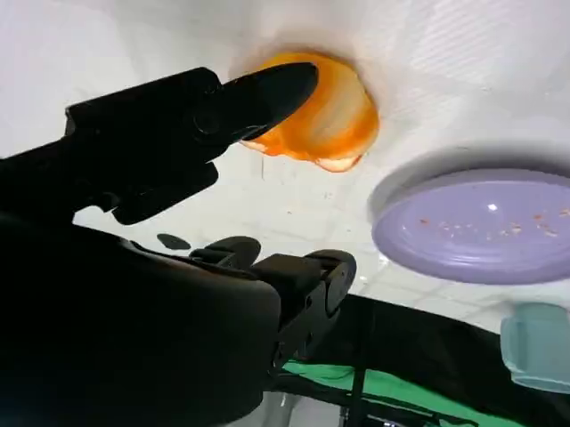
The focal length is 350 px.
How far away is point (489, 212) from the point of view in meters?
0.305

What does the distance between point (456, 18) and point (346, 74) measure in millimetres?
64

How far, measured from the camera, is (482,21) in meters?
0.180

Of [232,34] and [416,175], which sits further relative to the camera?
[416,175]

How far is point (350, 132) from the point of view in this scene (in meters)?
0.231

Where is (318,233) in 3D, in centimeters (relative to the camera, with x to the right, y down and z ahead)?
(4.0, 2.0, 42.6)

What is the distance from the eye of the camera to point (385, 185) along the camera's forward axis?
314mm

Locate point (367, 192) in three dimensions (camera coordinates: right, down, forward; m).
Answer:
(0.077, -0.023, 0.330)

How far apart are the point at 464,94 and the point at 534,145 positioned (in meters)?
0.069

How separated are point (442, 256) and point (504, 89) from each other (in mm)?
212

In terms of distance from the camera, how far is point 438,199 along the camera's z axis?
1.002 ft

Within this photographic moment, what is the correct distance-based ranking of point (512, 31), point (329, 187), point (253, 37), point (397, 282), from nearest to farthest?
point (512, 31) → point (253, 37) → point (329, 187) → point (397, 282)

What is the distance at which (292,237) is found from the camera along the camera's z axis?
17.72 inches

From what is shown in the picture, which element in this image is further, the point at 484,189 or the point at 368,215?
the point at 368,215

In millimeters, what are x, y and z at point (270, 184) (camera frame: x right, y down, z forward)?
(-15, -33, 358)

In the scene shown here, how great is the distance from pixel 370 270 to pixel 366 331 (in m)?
0.414

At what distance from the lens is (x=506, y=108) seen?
219 millimetres

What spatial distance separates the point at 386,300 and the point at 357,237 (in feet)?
0.697

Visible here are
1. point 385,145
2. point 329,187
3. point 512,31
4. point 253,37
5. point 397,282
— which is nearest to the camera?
point 512,31

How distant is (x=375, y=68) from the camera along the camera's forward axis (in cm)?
21.7

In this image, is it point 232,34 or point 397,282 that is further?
point 397,282

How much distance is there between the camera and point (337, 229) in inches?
15.96

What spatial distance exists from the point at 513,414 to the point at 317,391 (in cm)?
56.4
